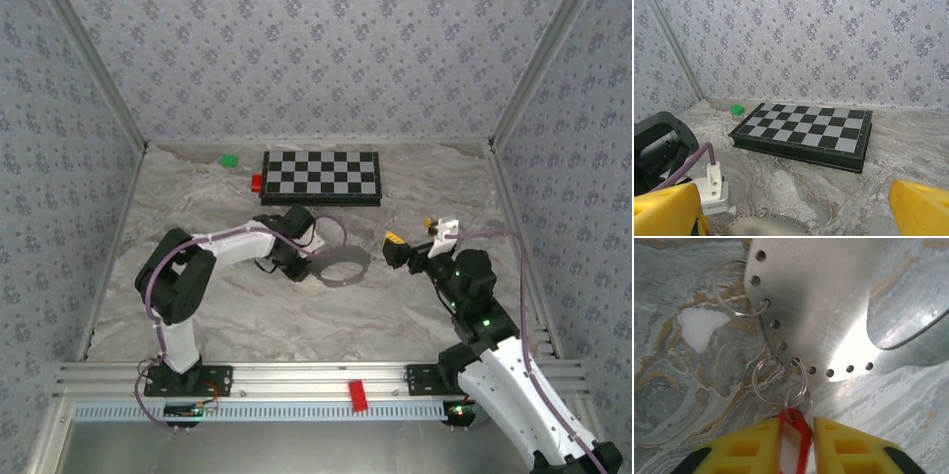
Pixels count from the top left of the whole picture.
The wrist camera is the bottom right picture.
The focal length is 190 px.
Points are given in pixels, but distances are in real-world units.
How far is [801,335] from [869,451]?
0.053 m

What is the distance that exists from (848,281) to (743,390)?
0.229 feet

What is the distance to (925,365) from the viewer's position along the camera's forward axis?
9.8 cm

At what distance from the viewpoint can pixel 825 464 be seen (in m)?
0.061

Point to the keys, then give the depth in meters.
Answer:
[794, 444], 0.088 meters

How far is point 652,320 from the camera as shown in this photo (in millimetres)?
82

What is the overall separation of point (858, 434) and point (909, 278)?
0.237ft

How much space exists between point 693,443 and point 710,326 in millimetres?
61

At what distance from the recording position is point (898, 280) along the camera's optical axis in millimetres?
87

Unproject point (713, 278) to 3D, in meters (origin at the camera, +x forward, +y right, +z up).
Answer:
(0.081, -0.034, 0.033)

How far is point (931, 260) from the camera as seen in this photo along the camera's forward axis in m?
0.086

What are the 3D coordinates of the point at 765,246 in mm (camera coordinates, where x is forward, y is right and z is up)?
(79, -12, 45)

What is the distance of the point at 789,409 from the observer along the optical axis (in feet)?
0.318

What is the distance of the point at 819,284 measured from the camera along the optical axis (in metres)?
0.085

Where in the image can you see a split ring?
[779,380]

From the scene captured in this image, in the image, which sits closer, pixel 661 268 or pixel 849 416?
pixel 661 268

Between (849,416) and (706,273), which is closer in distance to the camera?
(706,273)

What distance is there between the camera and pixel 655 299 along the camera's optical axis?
0.264ft
